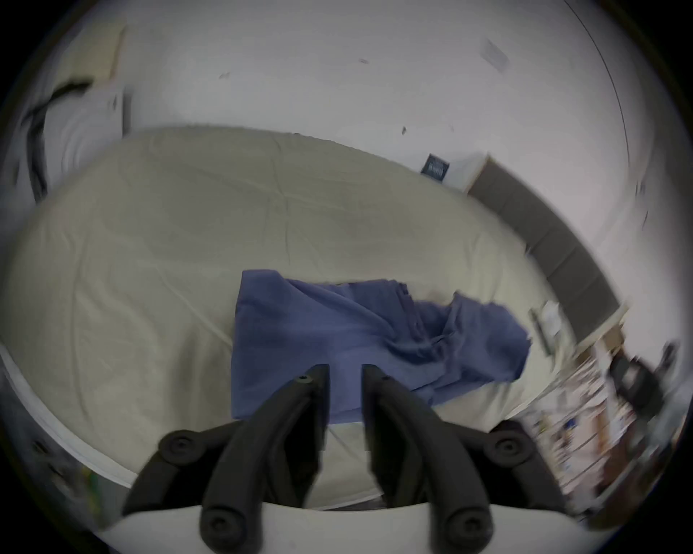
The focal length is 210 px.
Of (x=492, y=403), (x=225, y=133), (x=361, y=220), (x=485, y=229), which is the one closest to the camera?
(x=492, y=403)

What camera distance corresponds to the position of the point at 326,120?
83.1cm

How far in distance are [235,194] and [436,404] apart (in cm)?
44.5

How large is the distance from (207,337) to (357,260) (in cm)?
23.2

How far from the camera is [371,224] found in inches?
16.09

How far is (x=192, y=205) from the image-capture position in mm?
256

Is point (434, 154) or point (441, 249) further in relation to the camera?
point (434, 154)

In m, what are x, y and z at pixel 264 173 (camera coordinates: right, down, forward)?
(-0.184, -0.234, 0.397)

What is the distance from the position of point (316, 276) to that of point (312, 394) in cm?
19.7

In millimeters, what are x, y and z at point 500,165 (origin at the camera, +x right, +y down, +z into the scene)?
(1127, -824, 1071)

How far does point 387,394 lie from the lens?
0.072 meters

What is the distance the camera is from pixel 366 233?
376 mm

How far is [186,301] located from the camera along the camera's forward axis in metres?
0.172

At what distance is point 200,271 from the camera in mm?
200

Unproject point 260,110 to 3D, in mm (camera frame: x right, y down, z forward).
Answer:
(-421, -821, 726)

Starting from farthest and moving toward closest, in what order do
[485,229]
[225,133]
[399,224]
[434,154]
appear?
[434,154] → [485,229] → [225,133] → [399,224]

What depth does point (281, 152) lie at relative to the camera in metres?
0.524

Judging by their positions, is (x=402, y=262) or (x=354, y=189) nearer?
(x=402, y=262)

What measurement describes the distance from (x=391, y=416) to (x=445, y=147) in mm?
1388

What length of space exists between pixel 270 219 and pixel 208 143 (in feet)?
1.480

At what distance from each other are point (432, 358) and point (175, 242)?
35.7 cm

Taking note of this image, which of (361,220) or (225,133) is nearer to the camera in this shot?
(361,220)

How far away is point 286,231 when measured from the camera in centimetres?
29.7
